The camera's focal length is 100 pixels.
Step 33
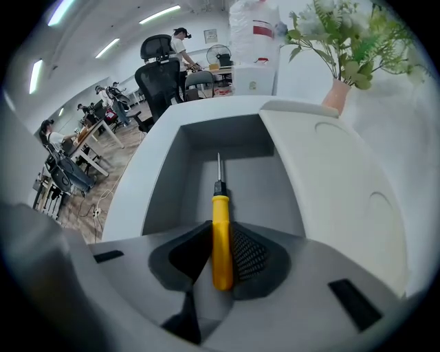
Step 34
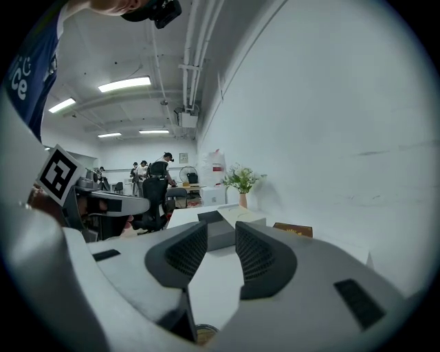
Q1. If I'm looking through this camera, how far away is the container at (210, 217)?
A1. 55.6 centimetres

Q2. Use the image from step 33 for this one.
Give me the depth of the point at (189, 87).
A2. 120.2 centimetres

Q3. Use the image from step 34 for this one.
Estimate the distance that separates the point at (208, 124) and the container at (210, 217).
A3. 221.6 centimetres

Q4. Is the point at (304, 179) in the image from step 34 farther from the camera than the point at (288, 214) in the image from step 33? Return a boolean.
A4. true

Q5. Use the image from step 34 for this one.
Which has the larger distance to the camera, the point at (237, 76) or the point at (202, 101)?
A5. the point at (202, 101)

